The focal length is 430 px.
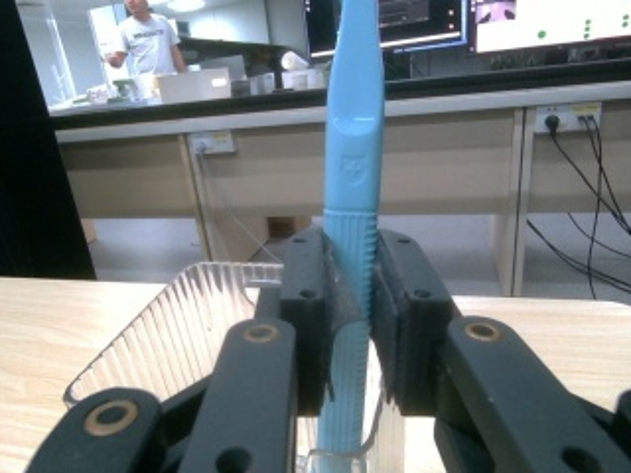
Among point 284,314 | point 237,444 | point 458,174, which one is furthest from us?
point 458,174

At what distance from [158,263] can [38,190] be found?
91.4 centimetres

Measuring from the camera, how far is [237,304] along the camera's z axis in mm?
209

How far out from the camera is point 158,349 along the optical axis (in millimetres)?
187

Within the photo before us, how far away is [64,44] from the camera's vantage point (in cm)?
305.1

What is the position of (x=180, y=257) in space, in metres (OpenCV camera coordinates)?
(-0.649, 0.100, 2.051)

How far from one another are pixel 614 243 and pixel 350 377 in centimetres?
189.8

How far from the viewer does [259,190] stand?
4.849ft

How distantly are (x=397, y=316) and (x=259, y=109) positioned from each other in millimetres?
986

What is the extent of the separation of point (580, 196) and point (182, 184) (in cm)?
128.1

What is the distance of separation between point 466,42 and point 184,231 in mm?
1652

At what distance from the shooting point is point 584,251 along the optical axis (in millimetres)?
1667

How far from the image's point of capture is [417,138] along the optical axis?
130.7 centimetres

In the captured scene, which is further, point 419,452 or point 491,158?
point 491,158

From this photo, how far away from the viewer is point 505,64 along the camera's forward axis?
4.621 feet

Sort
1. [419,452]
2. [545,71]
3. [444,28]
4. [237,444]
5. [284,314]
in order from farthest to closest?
[444,28] → [545,71] → [419,452] → [284,314] → [237,444]

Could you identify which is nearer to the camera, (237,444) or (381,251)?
(237,444)

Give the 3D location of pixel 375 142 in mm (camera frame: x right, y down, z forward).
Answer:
(12, -19, 86)

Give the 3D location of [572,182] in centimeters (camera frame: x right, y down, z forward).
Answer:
(75.3, -15.9, 126.0)

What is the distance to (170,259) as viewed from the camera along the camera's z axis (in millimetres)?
2048

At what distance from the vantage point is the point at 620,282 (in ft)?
4.799

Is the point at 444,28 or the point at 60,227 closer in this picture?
the point at 60,227

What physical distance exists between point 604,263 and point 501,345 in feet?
6.066
